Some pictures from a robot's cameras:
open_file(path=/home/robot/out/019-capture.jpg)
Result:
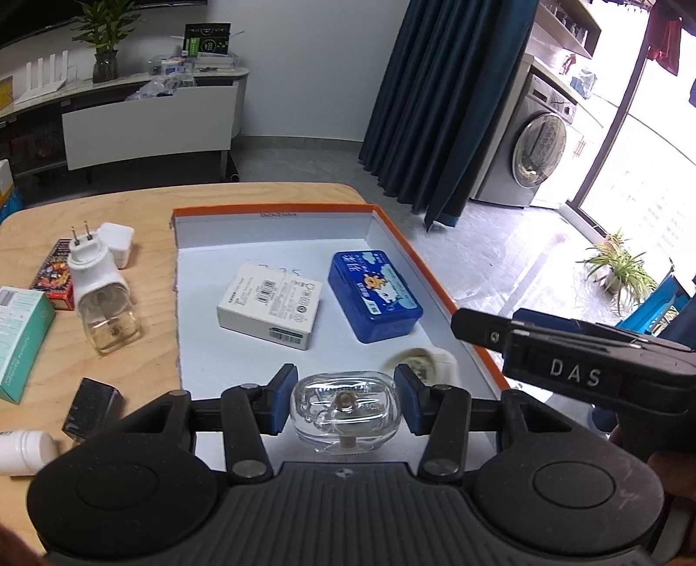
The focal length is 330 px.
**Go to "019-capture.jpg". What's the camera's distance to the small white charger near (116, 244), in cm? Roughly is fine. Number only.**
26

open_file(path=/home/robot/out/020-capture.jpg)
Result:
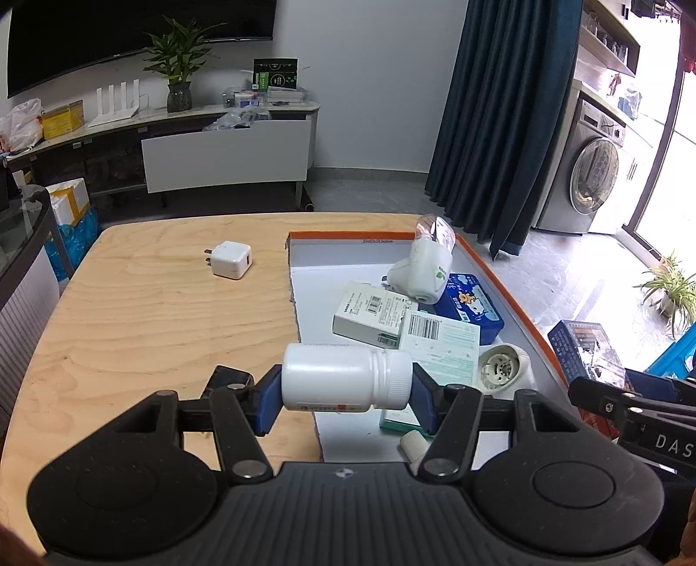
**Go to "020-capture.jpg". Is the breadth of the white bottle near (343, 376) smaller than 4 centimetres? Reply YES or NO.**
YES.

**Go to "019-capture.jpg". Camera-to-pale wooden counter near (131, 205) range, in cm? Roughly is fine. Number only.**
35

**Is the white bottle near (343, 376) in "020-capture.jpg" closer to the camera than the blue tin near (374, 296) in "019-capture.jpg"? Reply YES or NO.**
YES.

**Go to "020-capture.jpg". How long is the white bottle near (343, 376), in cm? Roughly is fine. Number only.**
5

